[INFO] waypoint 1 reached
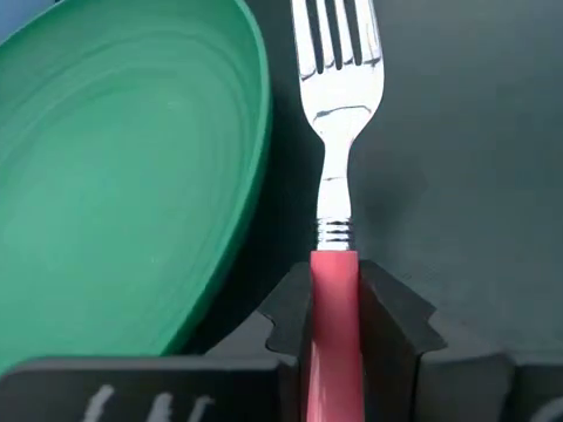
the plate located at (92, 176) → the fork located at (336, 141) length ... 14.9 centimetres.
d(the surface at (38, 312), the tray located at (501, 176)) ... 20.1 centimetres.
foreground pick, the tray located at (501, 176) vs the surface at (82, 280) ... The tray located at (501, 176).
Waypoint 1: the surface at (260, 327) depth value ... 6.6 centimetres.
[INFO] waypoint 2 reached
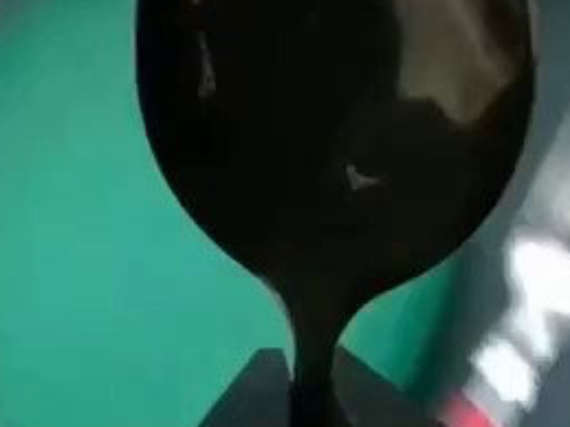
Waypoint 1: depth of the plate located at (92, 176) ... 20.3 centimetres.
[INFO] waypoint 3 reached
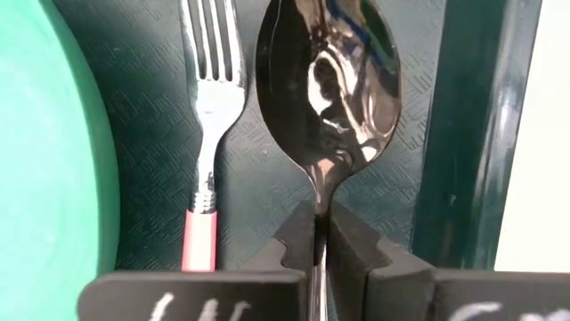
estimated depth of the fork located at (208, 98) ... 11.7 centimetres.
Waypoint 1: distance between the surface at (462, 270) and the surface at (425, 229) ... 1.8 centimetres.
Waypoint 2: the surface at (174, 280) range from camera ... 26.7 centimetres.
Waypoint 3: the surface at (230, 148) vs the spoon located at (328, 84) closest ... The spoon located at (328, 84).
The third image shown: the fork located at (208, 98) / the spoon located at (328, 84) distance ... 5.2 centimetres.
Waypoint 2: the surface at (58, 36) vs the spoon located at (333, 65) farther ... The surface at (58, 36).
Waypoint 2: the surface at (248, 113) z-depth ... 9.2 centimetres.
